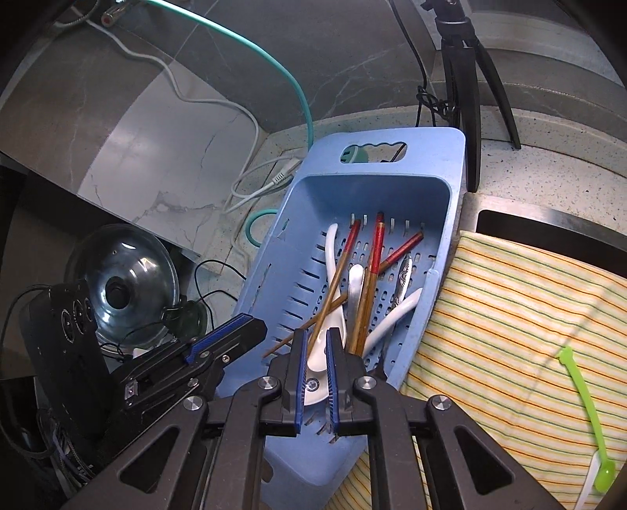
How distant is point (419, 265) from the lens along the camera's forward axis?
22.8cm

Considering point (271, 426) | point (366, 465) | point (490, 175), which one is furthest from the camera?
point (490, 175)

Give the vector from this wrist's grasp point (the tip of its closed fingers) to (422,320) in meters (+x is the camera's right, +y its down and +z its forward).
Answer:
(0.066, -0.007, 0.010)

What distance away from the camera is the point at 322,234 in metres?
0.306

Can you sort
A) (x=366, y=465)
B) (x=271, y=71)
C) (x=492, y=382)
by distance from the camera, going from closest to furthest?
(x=492, y=382), (x=366, y=465), (x=271, y=71)

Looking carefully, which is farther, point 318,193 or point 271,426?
point 318,193

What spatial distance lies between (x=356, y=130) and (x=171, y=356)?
1.239 ft

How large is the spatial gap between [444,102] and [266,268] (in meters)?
0.261

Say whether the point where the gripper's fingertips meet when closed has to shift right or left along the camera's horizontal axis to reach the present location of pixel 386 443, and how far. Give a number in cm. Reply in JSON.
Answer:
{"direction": "right", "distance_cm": 1.8}

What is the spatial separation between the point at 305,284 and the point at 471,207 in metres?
0.216

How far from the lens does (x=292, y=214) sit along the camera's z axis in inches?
10.64

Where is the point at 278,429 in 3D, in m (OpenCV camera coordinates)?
(-0.012, 0.051, 0.067)

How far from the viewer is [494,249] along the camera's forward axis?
0.522 feet

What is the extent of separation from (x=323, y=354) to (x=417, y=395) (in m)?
0.104

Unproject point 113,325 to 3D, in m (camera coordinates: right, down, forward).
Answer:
(-0.478, 0.124, 0.418)

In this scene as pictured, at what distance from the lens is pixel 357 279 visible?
24.4cm

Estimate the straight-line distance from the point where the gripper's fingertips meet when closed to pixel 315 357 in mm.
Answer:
117

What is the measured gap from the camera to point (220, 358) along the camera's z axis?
137 mm

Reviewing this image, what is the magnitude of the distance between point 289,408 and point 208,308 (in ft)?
1.387

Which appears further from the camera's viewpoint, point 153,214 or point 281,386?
point 153,214

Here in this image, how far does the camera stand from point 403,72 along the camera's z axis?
0.677 ft

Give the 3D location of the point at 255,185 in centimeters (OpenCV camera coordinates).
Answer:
(-12.2, -17.8, 46.5)

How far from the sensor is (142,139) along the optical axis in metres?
0.284

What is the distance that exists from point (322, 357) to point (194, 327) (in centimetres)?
32.2

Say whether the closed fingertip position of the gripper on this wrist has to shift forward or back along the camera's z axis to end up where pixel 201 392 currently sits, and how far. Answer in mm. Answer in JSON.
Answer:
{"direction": "back", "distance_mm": 23}

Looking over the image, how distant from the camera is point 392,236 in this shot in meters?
0.256

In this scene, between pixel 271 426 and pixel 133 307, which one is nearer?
pixel 271 426
